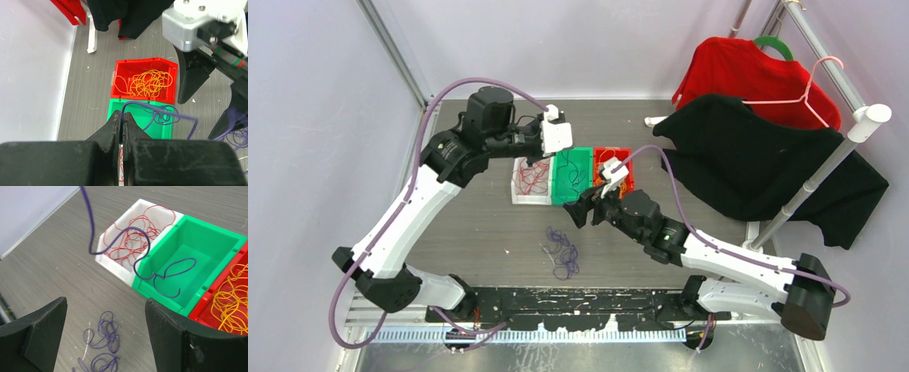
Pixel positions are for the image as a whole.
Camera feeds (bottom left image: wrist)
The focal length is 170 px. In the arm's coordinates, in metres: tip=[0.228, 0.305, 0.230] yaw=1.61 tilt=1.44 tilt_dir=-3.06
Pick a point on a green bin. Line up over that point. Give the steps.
Green bin: at (216, 229)
Where the gripper would land: (137, 347)
Gap right in the image: about 0.177 m
Gap up in the image: about 0.180 m
Image right, in the arm's axes = (cos(yaw), sin(yaw)) = (cos(1.61), sin(1.61)) = (-0.039, 0.999)
Image up, in the arm's axes = (-sin(yaw), cos(yaw)) = (-0.999, -0.039)
Move = gap right * image right + gap up * image up = 0.177 * (-0.039, 0.999) + 0.180 * (-0.999, -0.039) = (-0.187, 0.170) m
Target = tip + move = (0.228, 0.305) + (-0.187, 0.170) = (0.041, 0.475) m
Distance to move = sqrt((-0.187)^2 + 0.170^2) = 0.253 m
Lined up before moving (within 0.02 m)? 0.253 >= 0.02, so no
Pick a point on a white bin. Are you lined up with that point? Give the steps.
White bin: at (116, 269)
Where the gripper would land: (137, 347)
Gap right in the image: about -0.025 m
Gap up in the image: about 0.158 m
Image right, in the arm's axes = (cos(yaw), sin(yaw)) = (cos(1.61), sin(1.61)) = (-0.039, 0.999)
Image up, in the arm's axes = (-sin(yaw), cos(yaw)) = (-0.999, -0.039)
Move = gap right * image right + gap up * image up = -0.025 * (-0.039, 0.999) + 0.158 * (-0.999, -0.039) = (-0.157, -0.031) m
Target = tip + move = (0.228, 0.305) + (-0.157, -0.031) = (0.071, 0.274) m
Distance to move = sqrt((-0.157)^2 + (-0.031)^2) = 0.160 m
Lined up (within 0.02 m)? 0.160 >= 0.02, so no
